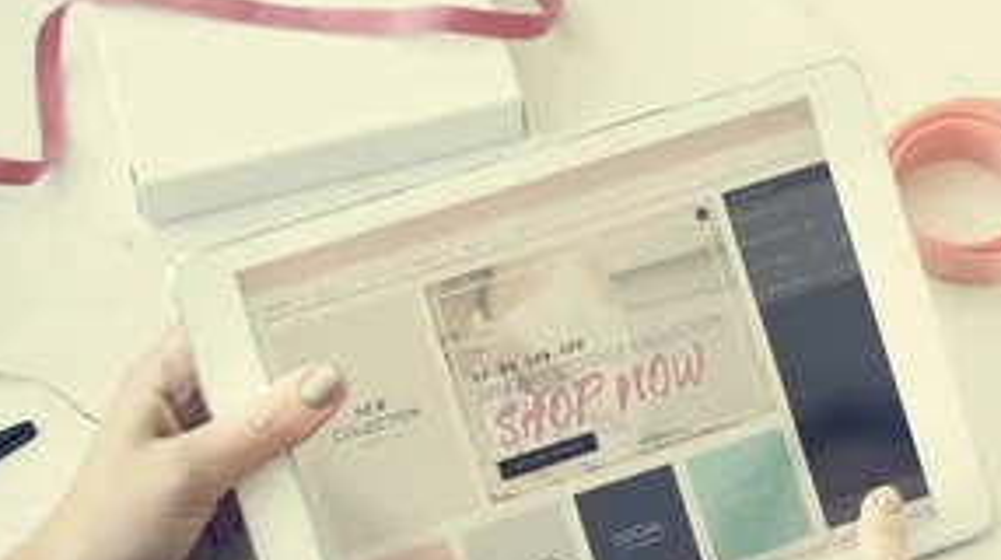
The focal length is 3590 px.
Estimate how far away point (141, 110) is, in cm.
123.6
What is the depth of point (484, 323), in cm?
118.0
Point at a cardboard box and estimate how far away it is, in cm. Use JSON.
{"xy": [337, 78], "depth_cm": 124.5}
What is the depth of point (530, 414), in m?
1.18
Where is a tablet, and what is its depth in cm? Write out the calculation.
Position in the image: (586, 404)
Edge pixels: (257, 537), (915, 264)
Size in pixels = √((915 - 257)² + (537 - 264)²) = 712 px
Real size ≈ 23.5 cm
Depth = focal length × real size / size in pixels = 3590 × 23.5 / 712 = 118.5 cm
